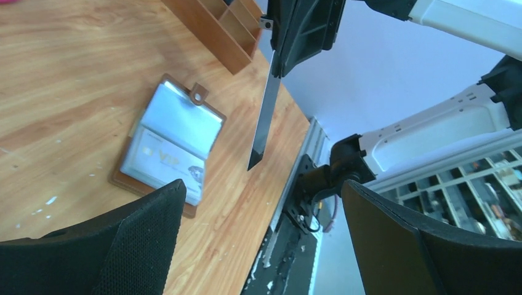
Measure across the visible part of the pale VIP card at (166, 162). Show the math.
Physical span: about 8.6 cm
Edges: (137, 147), (203, 182)
Apparent span = sqrt((203 - 137)^2 + (182 - 147)^2) = 75 px
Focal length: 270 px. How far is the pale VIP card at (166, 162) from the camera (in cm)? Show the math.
Depth = focal length * physical span / apparent span = 270 * 8.6 / 75 = 31.0 cm
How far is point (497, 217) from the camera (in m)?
3.679
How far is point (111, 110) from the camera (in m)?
0.286
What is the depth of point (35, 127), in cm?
22.4
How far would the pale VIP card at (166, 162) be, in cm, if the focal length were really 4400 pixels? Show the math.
Depth = focal length * physical span / apparent span = 4400 * 8.6 / 75 = 504.5 cm
